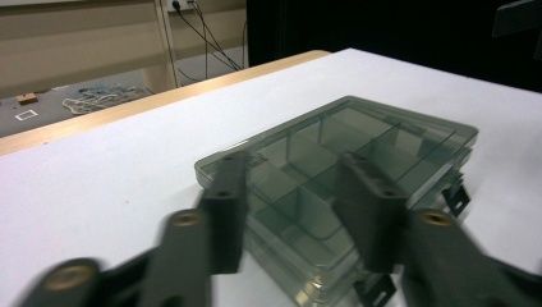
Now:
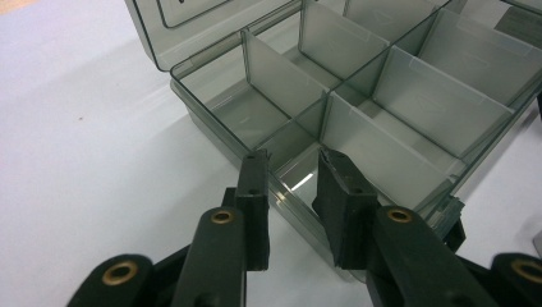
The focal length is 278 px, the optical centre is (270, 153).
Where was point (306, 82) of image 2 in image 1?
[287, 179]
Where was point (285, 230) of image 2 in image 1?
[270, 285]
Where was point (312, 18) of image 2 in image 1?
[294, 142]
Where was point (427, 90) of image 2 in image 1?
hidden
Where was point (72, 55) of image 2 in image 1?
[125, 160]
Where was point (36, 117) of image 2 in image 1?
[94, 199]
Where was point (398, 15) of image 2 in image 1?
[352, 143]
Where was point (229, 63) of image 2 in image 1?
hidden
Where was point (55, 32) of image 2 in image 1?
[116, 145]
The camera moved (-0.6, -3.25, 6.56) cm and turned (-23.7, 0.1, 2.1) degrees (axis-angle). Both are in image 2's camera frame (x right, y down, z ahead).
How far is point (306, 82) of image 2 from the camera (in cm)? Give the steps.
In image 1: (287, 179)
Lens distortion: small
With the camera's turn undone = (287, 179) rotated by (23.7, -0.1, -2.1) degrees = (286, 60)
Disparity in y = 60 − 82 = -22 px
Pixels from centre = 60 − 153 = -93 px
Depth = (focal length × move down − pixels from centre × move ahead) / disparity = (278 × (-3.25) − (-93) × 6.56) / (-22) = (-903.5 − (-610.08)) / (-22) = -293.42 / (-22) = 13.3 cm
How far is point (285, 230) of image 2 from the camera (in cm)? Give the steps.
In image 1: (270, 285)
Lens distortion: small
With the camera's turn undone = (270, 285) rotated by (23.7, -0.1, -2.1) degrees = (272, 161)
Disparity in y = 161 − 230 = -69 px
Pixels from centre = 161 − 153 = 8 px
Depth = (focal length × move down − pixels from centre × move ahead) / disparity = (278 × (-3.25) − 8 × 6.56) / (-69) = (-903.5 − 52.48) / (-69) = -955.98 / (-69) = 13.9 cm
